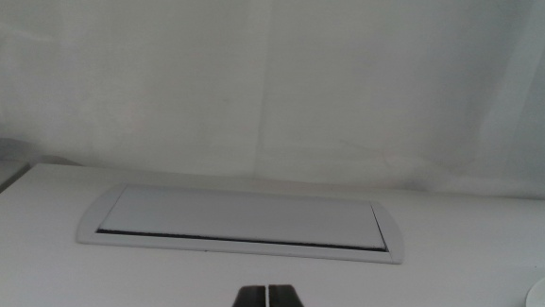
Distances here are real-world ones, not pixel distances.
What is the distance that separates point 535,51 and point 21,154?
0.653 metres

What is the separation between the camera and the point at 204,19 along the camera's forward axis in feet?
1.569

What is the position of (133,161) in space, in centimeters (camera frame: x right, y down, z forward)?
(-18.4, 1.0, 57.3)

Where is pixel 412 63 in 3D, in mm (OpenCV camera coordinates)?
(164, -105, 502)

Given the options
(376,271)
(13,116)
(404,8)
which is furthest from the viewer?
(13,116)

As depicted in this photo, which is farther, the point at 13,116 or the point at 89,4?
the point at 13,116

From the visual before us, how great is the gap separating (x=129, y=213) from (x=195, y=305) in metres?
0.158

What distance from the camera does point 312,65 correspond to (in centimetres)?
50.1

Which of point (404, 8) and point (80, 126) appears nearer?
point (404, 8)

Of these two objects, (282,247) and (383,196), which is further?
(383,196)

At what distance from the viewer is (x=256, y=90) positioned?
1.696ft

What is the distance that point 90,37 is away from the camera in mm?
495

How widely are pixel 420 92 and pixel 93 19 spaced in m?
0.389

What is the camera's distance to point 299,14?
1.551ft

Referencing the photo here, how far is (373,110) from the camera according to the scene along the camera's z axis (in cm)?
53.0

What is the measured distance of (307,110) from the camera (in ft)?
1.738

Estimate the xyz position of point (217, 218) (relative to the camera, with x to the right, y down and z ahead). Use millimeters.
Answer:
(-61, 73, 477)

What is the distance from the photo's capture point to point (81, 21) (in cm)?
48.6

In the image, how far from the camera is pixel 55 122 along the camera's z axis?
0.552 meters

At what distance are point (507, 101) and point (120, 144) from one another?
488 mm

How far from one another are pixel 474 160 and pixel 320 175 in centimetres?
20.1

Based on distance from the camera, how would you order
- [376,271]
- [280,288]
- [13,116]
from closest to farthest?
1. [280,288]
2. [376,271]
3. [13,116]

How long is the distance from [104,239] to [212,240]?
10.5 cm
